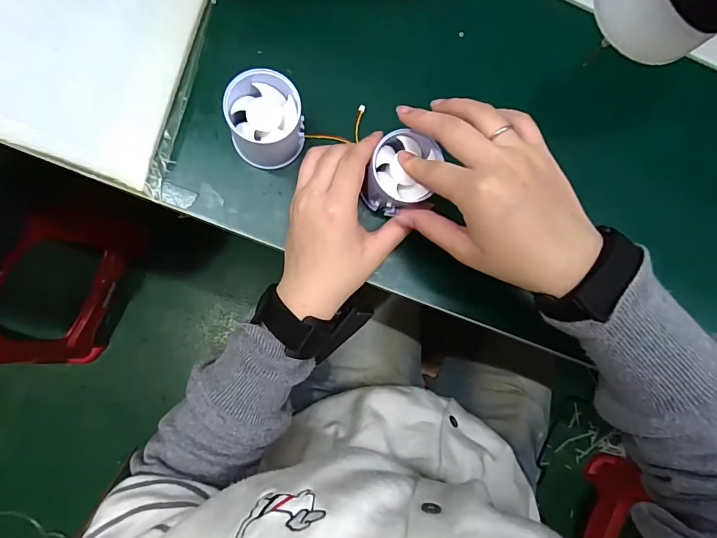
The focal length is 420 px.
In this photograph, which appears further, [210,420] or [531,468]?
[531,468]

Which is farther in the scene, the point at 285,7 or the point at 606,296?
the point at 285,7

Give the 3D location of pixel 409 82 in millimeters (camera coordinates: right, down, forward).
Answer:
(41, -152, 345)

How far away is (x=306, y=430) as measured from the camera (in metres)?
0.462

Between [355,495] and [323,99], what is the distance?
0.953 ft

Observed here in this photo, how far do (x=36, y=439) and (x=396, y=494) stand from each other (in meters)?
1.116

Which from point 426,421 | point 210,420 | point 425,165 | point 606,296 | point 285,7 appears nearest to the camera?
point 606,296

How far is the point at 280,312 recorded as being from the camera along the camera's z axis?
303 millimetres

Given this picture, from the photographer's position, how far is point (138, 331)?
1061 mm

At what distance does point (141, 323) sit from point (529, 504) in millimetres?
953

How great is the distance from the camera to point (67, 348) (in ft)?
2.844

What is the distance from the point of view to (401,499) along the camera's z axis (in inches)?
11.09

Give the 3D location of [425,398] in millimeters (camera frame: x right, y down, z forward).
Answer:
(75, 144, 471)

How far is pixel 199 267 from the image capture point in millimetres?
1048

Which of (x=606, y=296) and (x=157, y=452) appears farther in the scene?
(x=157, y=452)

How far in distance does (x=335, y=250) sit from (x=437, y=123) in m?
0.102

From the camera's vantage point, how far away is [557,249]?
23.2 centimetres

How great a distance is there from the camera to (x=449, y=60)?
359 millimetres

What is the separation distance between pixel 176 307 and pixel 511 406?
0.840 m

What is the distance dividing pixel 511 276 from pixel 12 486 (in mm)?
1279

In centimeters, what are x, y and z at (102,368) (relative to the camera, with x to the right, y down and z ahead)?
(-63.3, 24.7, 104.6)

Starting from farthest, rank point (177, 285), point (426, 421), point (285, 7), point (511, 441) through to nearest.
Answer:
point (177, 285) > point (511, 441) > point (426, 421) > point (285, 7)

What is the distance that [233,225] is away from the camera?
32.8 centimetres
